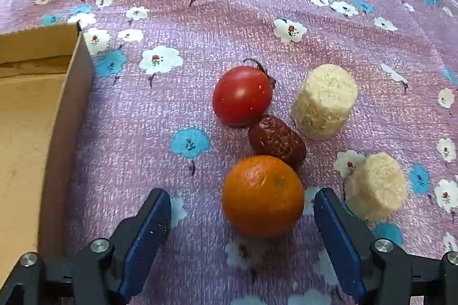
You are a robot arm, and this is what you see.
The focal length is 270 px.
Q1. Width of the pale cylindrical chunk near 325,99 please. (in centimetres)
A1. 2.9 cm

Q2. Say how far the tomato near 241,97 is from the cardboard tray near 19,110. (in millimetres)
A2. 148 mm

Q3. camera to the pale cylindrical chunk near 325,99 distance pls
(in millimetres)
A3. 126 mm

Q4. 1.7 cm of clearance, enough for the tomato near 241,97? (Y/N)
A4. N

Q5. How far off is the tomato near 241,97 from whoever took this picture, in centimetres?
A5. 12.9 cm

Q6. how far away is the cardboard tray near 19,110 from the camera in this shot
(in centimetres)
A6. 13.0 cm

